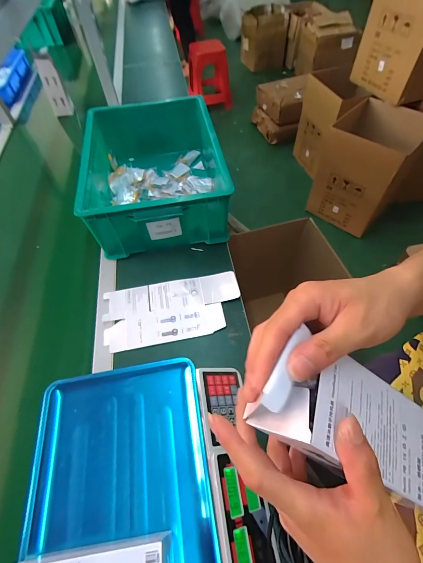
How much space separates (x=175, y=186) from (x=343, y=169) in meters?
1.166

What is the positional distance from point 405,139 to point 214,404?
162.6 cm

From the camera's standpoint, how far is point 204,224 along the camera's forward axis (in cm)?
71.1

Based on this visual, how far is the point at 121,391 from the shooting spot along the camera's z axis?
17.67 inches

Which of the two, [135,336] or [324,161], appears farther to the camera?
[324,161]

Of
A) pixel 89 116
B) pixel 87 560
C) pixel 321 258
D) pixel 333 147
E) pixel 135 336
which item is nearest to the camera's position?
pixel 87 560

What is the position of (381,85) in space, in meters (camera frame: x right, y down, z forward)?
(0.951, -1.099, 1.558)

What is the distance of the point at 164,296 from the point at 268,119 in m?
2.295

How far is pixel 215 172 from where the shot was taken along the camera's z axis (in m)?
0.861

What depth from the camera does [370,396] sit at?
209 millimetres

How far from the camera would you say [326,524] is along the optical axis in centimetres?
16.9

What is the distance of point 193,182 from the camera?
2.745 feet

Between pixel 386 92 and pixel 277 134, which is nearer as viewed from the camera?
pixel 386 92

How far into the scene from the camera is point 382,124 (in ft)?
4.860

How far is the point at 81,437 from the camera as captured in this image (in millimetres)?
424

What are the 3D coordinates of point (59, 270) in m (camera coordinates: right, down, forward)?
(-0.871, -0.065, 1.601)

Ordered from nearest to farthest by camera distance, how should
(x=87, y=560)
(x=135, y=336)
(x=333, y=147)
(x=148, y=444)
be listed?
(x=87, y=560)
(x=148, y=444)
(x=135, y=336)
(x=333, y=147)

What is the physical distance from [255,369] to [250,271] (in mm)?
1205

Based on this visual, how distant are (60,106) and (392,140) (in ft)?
5.221

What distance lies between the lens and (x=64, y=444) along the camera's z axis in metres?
0.417

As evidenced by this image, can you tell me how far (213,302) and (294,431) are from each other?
479mm

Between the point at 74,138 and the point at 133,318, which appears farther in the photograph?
the point at 74,138

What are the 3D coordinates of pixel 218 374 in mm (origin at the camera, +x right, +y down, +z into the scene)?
(13, 170, 511)
